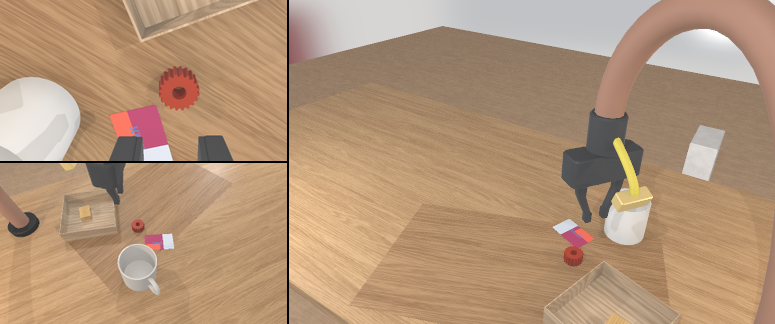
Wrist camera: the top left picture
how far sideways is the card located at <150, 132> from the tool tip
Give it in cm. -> 2.1 cm left
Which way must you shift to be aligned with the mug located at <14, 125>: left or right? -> left
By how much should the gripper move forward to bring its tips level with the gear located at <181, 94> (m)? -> 0.126 m
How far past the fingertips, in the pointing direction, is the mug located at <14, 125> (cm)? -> 6.2 cm
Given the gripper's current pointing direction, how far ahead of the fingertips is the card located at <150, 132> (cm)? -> 13.3 cm
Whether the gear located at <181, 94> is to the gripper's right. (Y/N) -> Y
